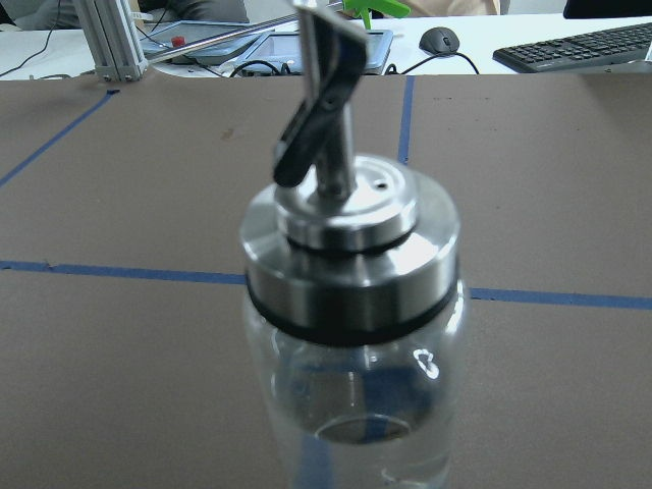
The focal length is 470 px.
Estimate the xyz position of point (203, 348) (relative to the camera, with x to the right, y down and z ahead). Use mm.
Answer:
(-76, 65, 290)

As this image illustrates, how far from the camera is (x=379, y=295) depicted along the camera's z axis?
0.09 metres

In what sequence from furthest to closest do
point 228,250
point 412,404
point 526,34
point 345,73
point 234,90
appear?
point 526,34
point 234,90
point 228,250
point 412,404
point 345,73

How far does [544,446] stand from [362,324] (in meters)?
0.18

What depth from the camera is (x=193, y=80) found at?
26.01 inches

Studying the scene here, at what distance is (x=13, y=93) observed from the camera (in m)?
0.67

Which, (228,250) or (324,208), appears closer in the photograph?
(324,208)

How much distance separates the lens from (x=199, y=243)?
1.223ft

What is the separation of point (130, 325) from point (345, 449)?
22.9cm

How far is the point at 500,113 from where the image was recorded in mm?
521

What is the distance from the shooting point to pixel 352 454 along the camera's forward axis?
12.4cm

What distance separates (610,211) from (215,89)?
1.608ft

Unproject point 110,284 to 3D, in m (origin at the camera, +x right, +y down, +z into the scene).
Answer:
(-0.157, 0.030, 0.341)

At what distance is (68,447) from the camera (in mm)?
244

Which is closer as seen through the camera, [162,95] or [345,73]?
[345,73]

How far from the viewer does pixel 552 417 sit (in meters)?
0.24

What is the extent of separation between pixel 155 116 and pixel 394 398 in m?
0.54

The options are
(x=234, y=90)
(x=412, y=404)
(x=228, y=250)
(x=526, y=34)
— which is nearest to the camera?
(x=412, y=404)

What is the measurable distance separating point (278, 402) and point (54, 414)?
0.663 feet

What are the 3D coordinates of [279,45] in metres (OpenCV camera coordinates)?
(-0.102, -0.424, 1.009)

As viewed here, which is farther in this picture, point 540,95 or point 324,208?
point 540,95

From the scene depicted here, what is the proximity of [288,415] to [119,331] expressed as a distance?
221 millimetres

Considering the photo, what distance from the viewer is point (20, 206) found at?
1.418 ft
